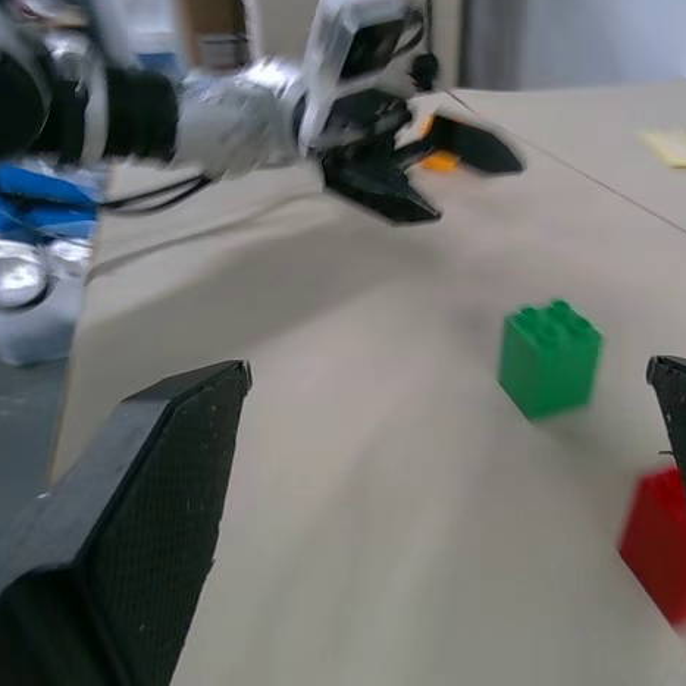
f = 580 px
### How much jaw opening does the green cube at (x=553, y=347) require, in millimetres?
I'd estimate 41mm.

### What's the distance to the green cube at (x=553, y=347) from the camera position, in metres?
Roughly 0.233m.

